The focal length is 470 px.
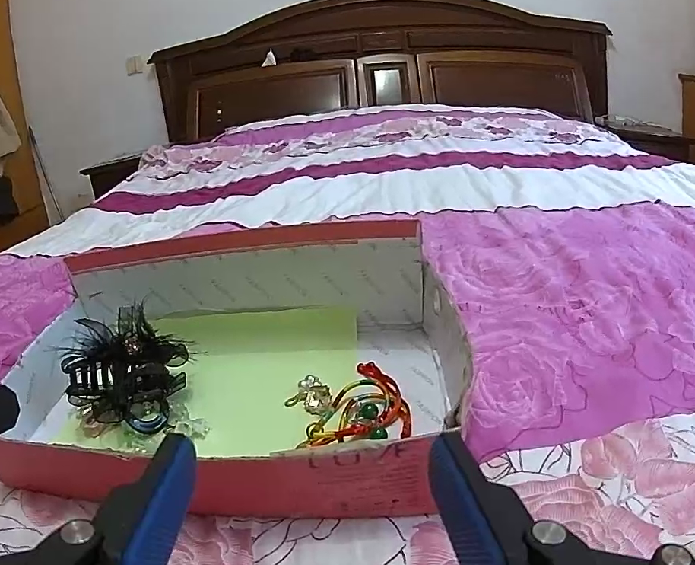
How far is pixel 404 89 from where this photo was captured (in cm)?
179.8

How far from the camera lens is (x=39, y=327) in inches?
14.97

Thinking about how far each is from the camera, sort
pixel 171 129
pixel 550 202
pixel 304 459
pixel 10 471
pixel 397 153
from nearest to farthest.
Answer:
pixel 304 459 < pixel 10 471 < pixel 550 202 < pixel 397 153 < pixel 171 129

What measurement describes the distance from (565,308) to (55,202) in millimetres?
2569

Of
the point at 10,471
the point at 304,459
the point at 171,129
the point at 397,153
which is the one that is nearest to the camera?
the point at 304,459

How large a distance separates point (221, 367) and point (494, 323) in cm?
19.4

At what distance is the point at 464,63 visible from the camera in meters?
1.740

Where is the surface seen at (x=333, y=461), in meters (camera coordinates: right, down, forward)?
(-0.005, 0.070, 0.173)

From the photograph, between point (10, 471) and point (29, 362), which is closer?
point (10, 471)

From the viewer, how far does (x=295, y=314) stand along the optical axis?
33.1 cm

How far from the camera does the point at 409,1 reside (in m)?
1.721

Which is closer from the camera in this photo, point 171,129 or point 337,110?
point 337,110

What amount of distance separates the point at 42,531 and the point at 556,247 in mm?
478

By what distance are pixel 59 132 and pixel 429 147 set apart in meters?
2.002

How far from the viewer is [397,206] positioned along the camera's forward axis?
632 mm

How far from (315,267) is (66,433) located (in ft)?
0.663

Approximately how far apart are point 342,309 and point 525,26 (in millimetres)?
1959

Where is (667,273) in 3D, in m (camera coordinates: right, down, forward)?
(0.306, -0.015, 0.370)

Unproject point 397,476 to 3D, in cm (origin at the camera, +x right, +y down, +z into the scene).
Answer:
(2.1, 7.8, 17.9)

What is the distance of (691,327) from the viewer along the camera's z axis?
293 millimetres

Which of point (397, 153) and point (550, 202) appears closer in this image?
point (550, 202)

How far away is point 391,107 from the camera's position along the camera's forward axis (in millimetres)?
1607

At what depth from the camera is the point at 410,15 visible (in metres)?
1.746
